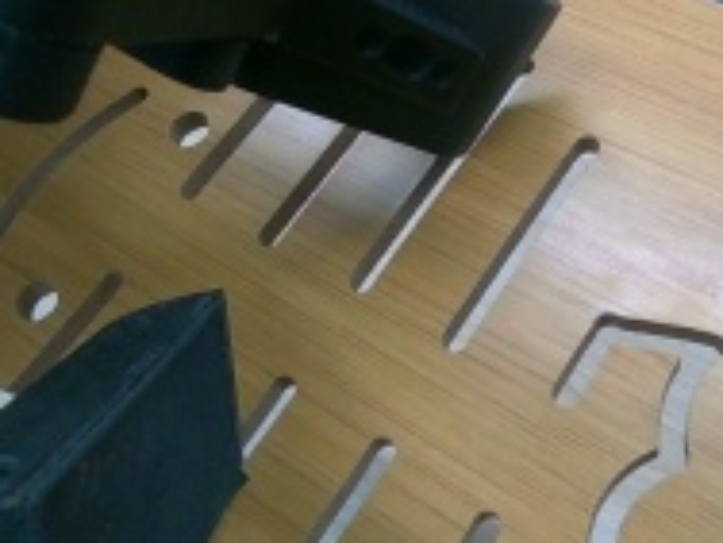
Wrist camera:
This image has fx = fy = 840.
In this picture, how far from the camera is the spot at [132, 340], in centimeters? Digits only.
7.9

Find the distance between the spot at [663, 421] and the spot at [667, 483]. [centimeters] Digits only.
0.6

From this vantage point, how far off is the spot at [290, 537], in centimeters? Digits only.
8.9

